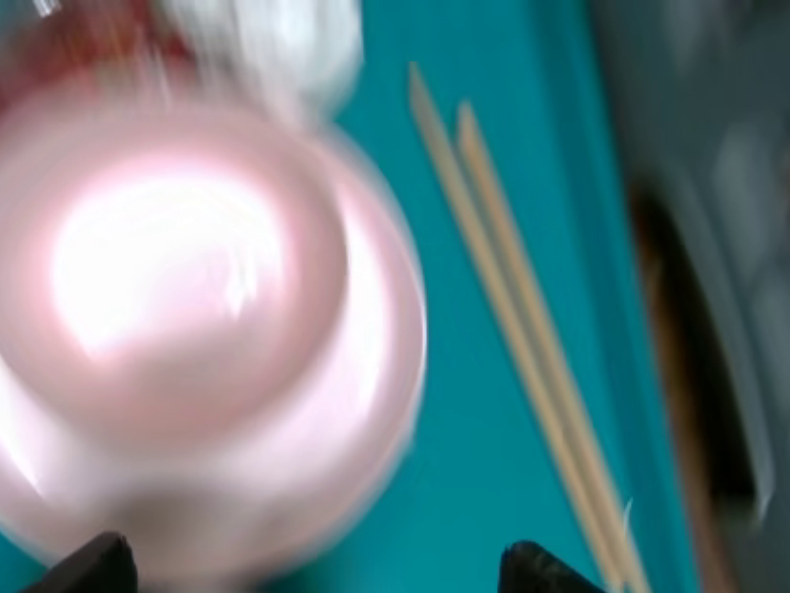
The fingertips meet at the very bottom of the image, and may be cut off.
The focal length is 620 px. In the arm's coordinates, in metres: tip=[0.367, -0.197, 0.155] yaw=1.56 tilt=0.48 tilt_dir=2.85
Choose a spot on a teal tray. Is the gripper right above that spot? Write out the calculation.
Teal tray: pixel (396, 590)
Where the gripper would land: (260, 436)
Gap right in the image ≈ 0.059 m
Gap up in the image ≈ -0.068 m
Image right, in the arm's axes = (cos(yaw), sin(yaw)) = (cos(1.56), sin(1.56)) = (0.011, 1.000)
Image up, in the arm's axes = (-sin(yaw), cos(yaw)) = (-1.000, 0.011)
Move = gap right × image right + gap up × image up = 0.059 × (0.011, 1.000) + (-0.068) × (-1.000, 0.011) = (0.069, 0.058) m
Target = tip + move = (0.367, -0.197) + (0.069, 0.058) = (0.436, -0.139) m
Distance to move = √(0.069² + 0.058²) = 0.090 m
Lined up (within 0.02 m)? 0.090 ≥ 0.02, so no
